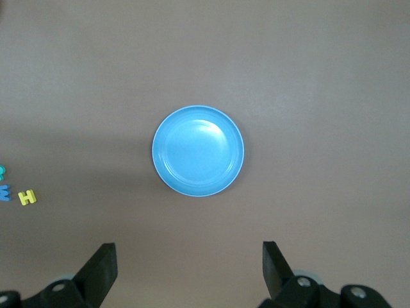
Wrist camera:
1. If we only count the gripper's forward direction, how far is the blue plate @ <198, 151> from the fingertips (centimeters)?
39.1 cm
